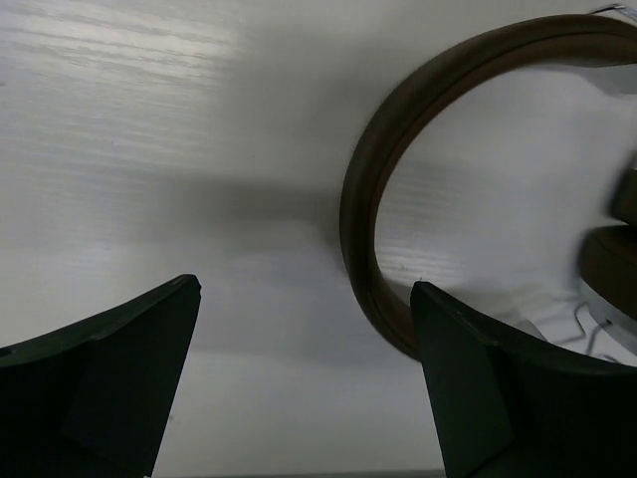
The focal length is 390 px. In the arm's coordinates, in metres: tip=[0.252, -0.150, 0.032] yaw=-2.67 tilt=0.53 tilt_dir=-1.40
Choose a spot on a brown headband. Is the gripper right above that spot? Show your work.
Brown headband: at (370, 219)
Spot straight below the gripper: (294, 257)
Offset right in the picture ≈ 0.027 m
Offset up in the picture ≈ 0.024 m
Picture right, in the arm's axes = (cos(yaw), sin(yaw)) = (cos(-2.67), sin(-2.67)) = (-0.891, -0.454)
Picture up, in the arm's axes = (-sin(yaw), cos(yaw)) = (0.454, -0.891)
Move = offset right × picture right + offset up × picture up = 0.027 × (-0.891, -0.454) + 0.024 × (0.454, -0.891) = (-0.013, -0.034) m
Target = tip + move = (0.252, -0.150) + (-0.013, -0.034) = (0.239, -0.184) m
Distance to move = √((-0.013)² + (-0.034)²) = 0.036 m
Lined up (within 0.02 m)? 0.036 ≥ 0.02, so no
